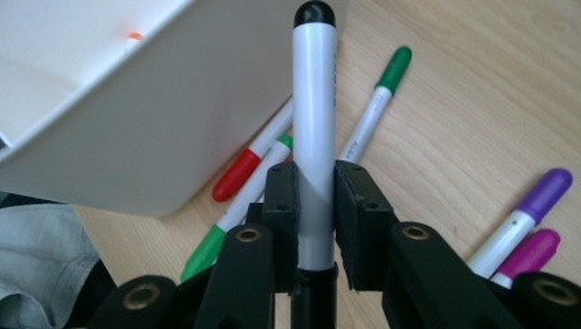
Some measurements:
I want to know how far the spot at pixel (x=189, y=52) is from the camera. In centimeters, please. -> 12.9 cm
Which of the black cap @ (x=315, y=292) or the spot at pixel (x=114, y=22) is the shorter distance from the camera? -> the black cap @ (x=315, y=292)
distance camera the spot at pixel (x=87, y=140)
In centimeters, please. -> 11.8 cm
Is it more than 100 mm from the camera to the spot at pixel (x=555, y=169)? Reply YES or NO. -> YES
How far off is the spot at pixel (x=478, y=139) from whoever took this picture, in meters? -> 0.234 m
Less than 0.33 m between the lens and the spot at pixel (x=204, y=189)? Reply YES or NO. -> YES
